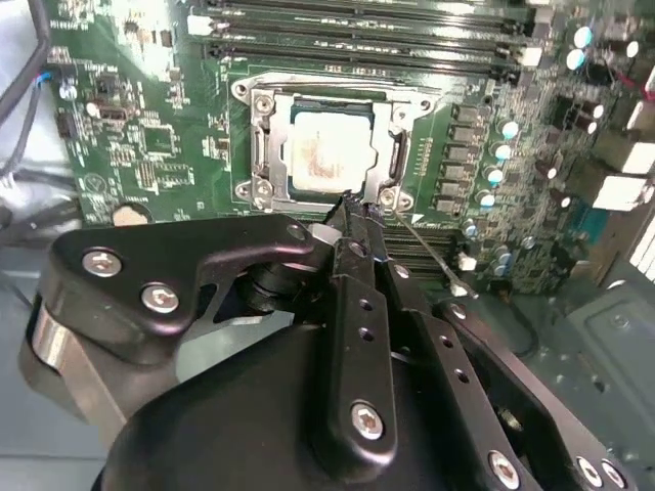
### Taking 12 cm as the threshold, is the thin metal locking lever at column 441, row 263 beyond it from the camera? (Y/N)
Y

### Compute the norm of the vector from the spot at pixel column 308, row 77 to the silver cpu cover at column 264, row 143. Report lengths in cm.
About 4.0 cm

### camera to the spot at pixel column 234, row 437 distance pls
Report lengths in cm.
About 5.7 cm

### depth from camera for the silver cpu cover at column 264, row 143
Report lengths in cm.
About 21.2 cm

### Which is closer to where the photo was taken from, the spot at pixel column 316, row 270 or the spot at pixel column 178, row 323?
The spot at pixel column 178, row 323

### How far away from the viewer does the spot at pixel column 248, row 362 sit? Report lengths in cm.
About 7.1 cm

